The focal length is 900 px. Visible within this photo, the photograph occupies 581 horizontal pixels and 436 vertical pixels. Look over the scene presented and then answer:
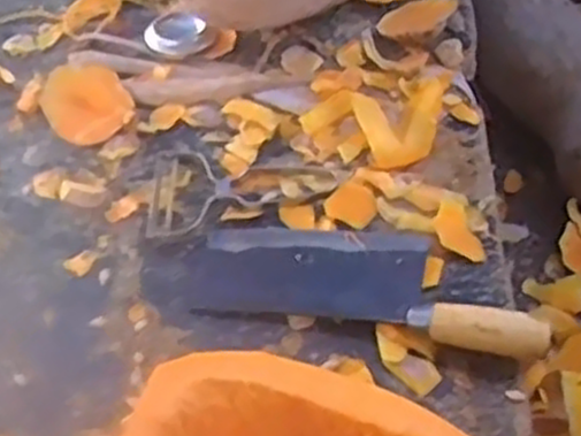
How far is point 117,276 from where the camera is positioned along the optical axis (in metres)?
0.696

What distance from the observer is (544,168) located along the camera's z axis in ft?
3.540

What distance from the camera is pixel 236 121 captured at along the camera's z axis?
2.574 ft

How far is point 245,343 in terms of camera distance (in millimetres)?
652

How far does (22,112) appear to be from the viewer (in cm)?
82.1

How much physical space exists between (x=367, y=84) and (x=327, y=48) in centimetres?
6.4

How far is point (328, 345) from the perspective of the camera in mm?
641

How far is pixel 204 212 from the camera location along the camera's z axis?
2.377 feet

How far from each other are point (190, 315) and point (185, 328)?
10 mm

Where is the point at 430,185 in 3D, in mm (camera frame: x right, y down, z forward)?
(116, -26, 724)

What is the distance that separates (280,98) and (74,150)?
0.178 metres

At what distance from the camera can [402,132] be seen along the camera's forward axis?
29.94 inches

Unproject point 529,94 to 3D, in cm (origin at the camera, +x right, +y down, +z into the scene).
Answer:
(30.0, -15.3, 109.8)

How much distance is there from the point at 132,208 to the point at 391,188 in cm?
20.6

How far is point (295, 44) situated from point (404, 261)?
278 millimetres

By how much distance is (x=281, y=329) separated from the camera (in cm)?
65.2

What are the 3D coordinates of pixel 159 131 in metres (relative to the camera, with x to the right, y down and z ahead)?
(-0.108, -0.072, 0.791)
